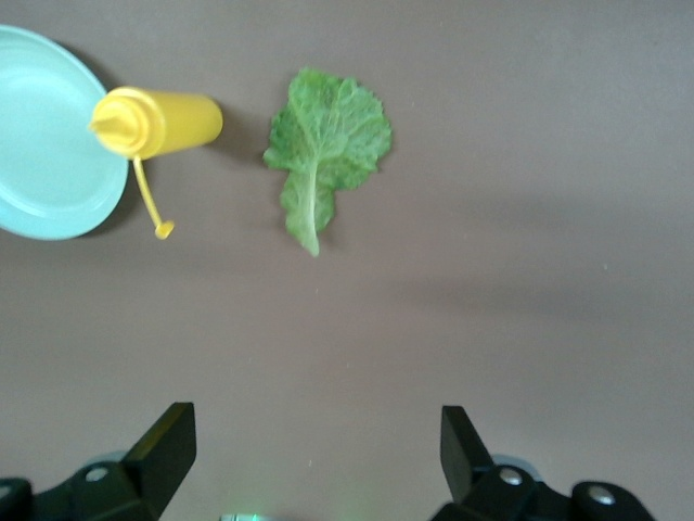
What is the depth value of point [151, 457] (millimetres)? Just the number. 117
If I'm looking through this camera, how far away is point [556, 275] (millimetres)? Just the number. 470
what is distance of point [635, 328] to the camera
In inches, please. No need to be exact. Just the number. 19
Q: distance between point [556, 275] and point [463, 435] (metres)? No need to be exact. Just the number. 0.40
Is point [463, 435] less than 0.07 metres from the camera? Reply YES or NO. NO.
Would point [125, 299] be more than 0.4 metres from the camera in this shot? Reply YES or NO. YES.
